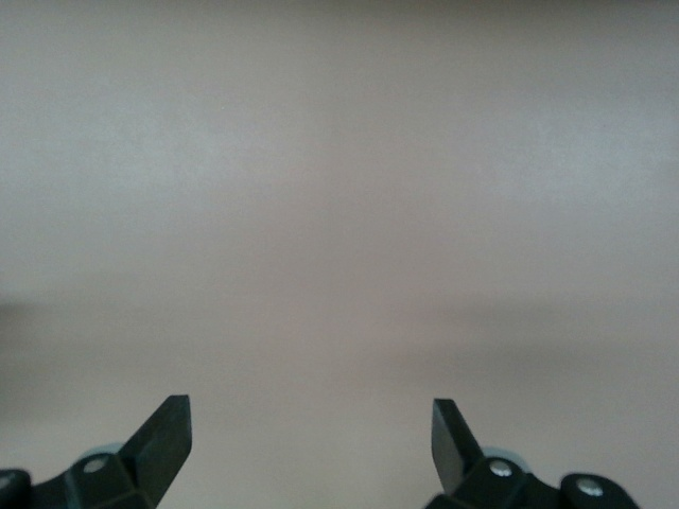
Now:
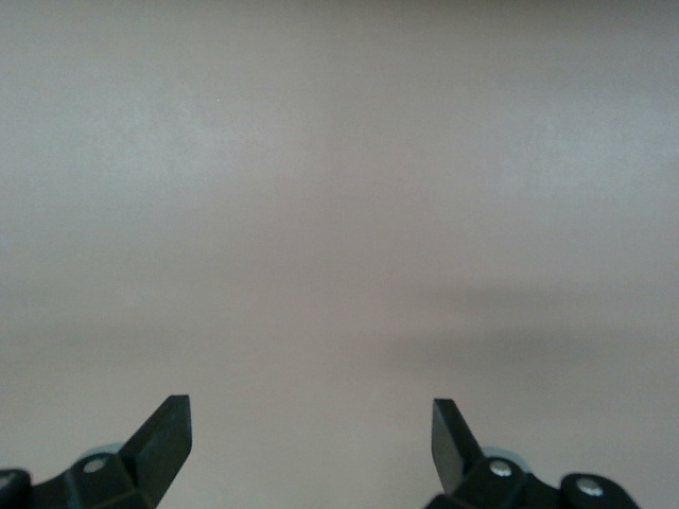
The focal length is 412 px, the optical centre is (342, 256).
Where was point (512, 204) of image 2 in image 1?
[507, 207]
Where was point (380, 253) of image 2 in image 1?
[379, 256]
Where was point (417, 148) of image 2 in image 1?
[414, 154]
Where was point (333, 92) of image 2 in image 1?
[333, 100]
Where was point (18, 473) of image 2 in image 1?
on the gripper
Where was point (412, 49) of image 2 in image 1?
[408, 59]
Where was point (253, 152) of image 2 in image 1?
[255, 157]
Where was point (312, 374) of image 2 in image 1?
[312, 375]
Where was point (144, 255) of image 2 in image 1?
[149, 257]
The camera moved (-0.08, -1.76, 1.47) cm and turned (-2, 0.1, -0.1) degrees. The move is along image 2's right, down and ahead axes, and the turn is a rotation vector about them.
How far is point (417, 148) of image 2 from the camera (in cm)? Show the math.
Same point in image 1: (414, 154)
Lens distortion: small
Without the rotation = (414, 154) rotated by (2, -0.1, 0.1) degrees = (414, 139)
Disparity in y = 139 − 148 = -9 px, too small to triangulate
Estimated depth ≈ 54.7 cm
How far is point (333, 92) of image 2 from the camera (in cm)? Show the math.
Same point in image 1: (333, 100)
Lens distortion: small
Without the rotation = (333, 100) rotated by (2, -0.1, 0.1) degrees = (332, 83)
Disparity in y = 83 − 92 = -9 px, too small to triangulate
Estimated depth ≈ 53.4 cm
